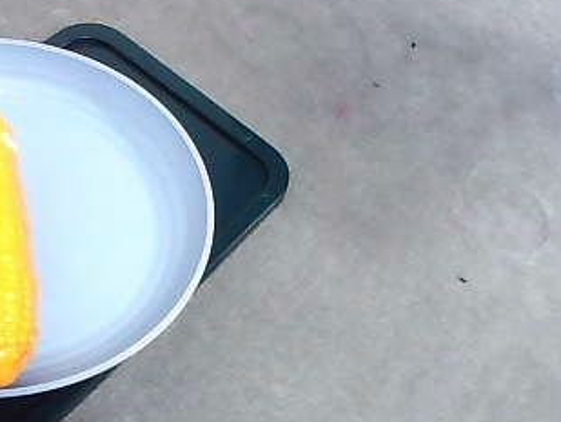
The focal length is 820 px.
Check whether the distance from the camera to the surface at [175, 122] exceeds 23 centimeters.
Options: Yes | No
Yes
